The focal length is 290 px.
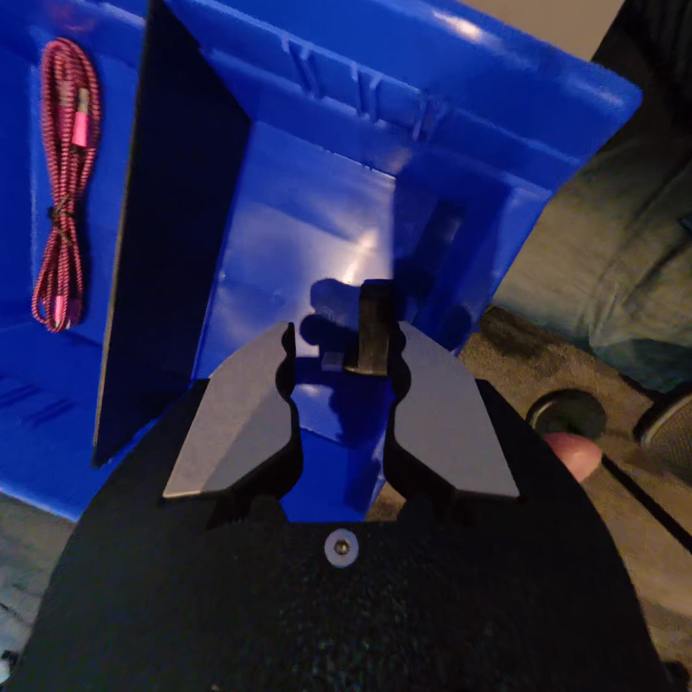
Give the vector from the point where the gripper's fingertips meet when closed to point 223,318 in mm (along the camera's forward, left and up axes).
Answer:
(57, 84, 10)

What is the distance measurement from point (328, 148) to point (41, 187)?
0.189 m

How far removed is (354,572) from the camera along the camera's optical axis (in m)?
0.046

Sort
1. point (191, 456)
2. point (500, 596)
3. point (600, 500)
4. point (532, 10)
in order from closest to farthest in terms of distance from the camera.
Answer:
point (500, 596) < point (191, 456) < point (532, 10) < point (600, 500)

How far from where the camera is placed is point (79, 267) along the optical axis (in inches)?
7.58

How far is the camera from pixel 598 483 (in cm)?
110.0

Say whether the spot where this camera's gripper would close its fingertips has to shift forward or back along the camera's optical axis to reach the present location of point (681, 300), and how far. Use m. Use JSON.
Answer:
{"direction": "forward", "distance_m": 0.115}

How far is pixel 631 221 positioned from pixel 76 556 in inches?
15.83

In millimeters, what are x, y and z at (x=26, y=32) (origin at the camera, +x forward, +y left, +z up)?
(157, 174, 170)

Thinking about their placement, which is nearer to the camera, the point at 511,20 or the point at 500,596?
the point at 500,596

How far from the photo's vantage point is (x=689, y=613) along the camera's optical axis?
1.217 metres

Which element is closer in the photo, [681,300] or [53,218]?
[53,218]

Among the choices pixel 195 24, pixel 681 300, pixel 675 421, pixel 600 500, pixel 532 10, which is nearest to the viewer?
pixel 195 24

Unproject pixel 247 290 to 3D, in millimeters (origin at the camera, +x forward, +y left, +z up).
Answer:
(192, 65, 37)

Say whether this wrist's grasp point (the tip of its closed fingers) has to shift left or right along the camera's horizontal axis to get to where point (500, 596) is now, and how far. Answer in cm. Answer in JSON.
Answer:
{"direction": "right", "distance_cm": 2.4}

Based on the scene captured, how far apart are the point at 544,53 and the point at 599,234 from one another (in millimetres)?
287

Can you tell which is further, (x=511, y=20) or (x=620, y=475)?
(x=620, y=475)

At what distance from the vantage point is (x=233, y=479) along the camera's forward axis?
0.207 ft

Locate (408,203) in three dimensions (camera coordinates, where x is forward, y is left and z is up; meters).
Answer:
(0.164, -0.036, 0.081)

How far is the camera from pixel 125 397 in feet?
0.495

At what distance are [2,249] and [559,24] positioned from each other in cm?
33.8

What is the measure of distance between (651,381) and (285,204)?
0.443m

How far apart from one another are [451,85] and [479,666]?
0.399 feet

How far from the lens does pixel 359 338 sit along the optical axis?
170 millimetres

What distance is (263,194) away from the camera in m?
0.172

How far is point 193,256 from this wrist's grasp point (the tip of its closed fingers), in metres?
0.093

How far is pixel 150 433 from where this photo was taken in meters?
0.073
